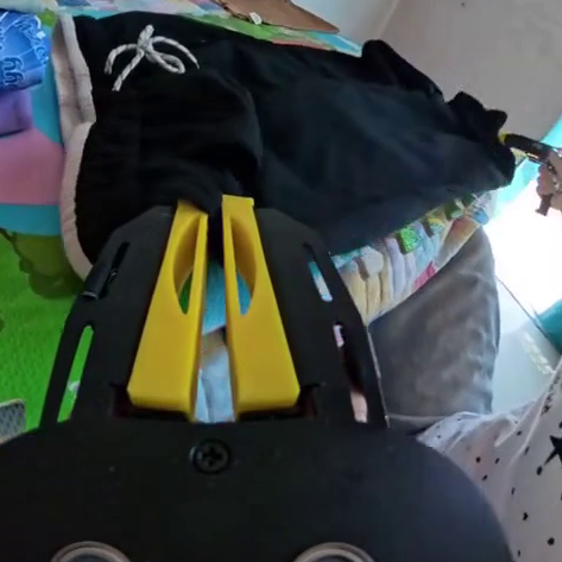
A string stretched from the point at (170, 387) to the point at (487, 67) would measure 2067 millimetres.
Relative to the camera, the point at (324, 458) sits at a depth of 57 millimetres.
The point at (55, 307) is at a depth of 208 millimetres.
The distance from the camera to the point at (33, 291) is 204 millimetres.
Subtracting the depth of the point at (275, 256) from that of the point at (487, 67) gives 1287 millimetres.
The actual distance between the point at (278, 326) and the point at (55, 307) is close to 203 millimetres.
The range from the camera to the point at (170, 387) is 67 millimetres.
